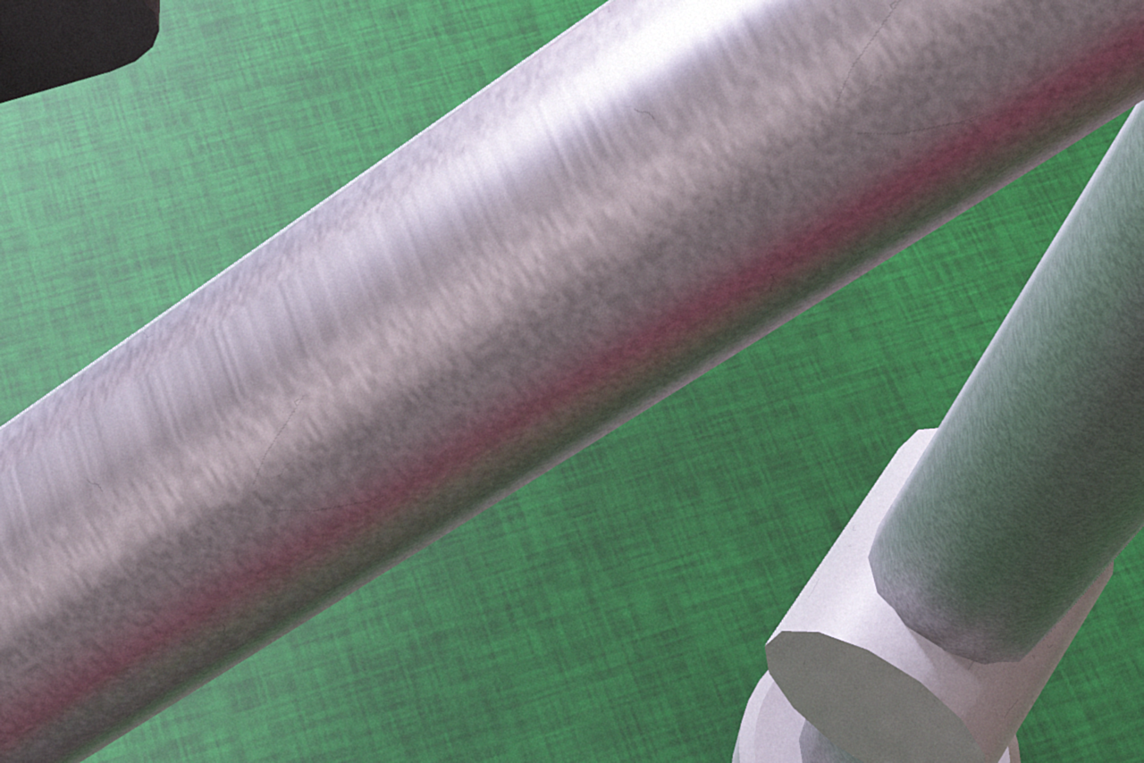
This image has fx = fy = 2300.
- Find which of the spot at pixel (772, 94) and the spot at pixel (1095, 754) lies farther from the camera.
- The spot at pixel (1095, 754).
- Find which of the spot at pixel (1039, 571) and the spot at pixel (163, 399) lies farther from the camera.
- The spot at pixel (1039, 571).
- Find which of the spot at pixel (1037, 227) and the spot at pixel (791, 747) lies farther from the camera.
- The spot at pixel (1037, 227).
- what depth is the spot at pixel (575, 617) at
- 71.6 centimetres.
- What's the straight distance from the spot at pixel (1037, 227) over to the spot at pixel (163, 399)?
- 53.7 centimetres.
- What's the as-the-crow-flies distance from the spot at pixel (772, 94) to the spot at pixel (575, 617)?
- 45.7 centimetres.
